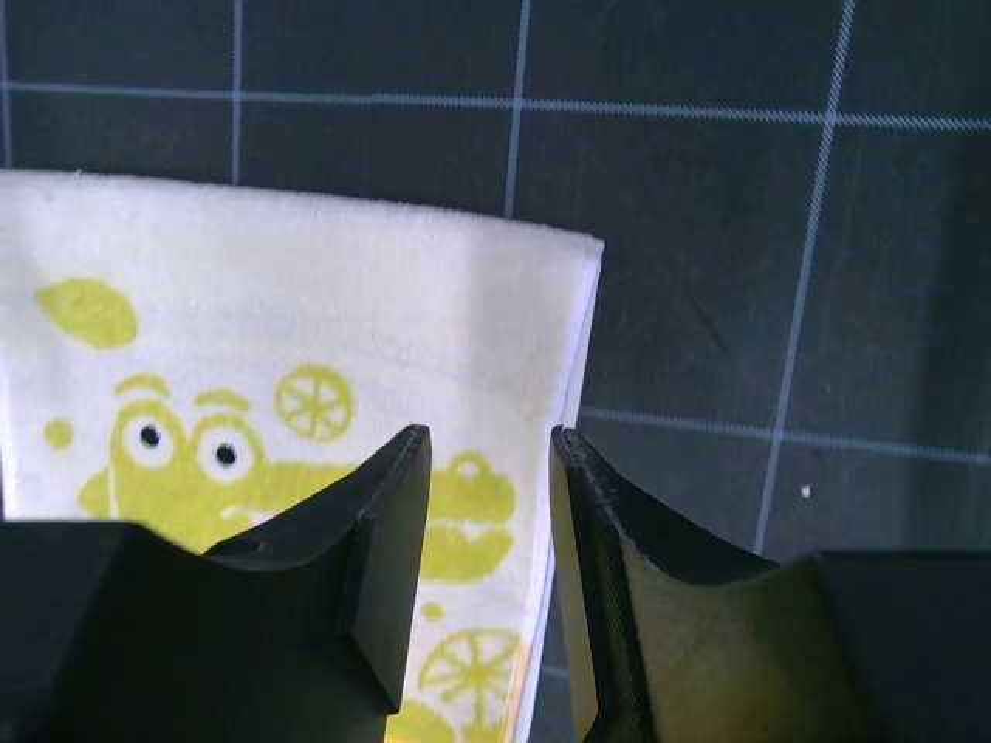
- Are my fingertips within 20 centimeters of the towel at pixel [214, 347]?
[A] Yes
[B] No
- A
